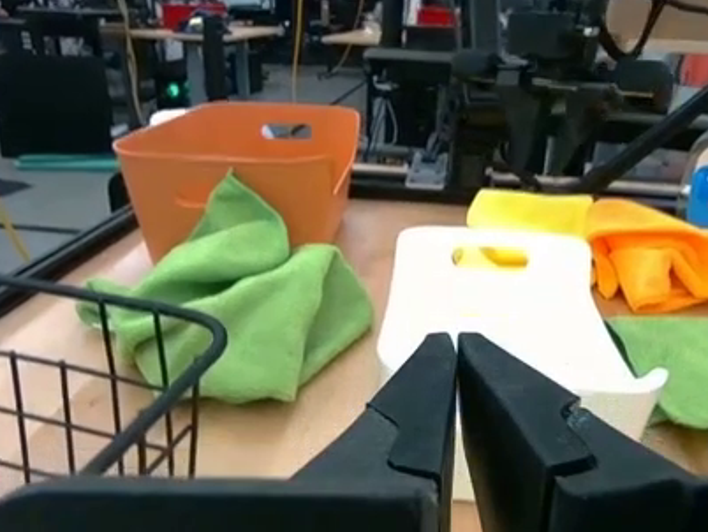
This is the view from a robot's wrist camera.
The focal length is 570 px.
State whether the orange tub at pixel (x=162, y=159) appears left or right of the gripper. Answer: left
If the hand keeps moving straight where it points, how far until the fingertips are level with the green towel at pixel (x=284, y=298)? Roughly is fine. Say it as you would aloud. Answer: twenty-six centimetres
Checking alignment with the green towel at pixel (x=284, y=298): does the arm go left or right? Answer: left
